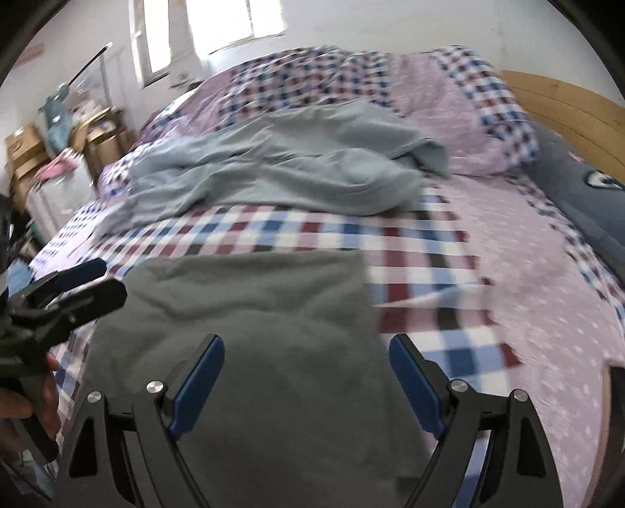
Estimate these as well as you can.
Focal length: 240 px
Tell me: the folded grey garment at (x=250, y=344) or the spot at (x=316, y=441), which is nearer the camera?
the spot at (x=316, y=441)

Could you estimate how far the spot at (x=199, y=379) is from the camera? I need it in mm.
80 mm

closer to camera: the spot at (x=297, y=455) or the spot at (x=129, y=189)?
the spot at (x=297, y=455)

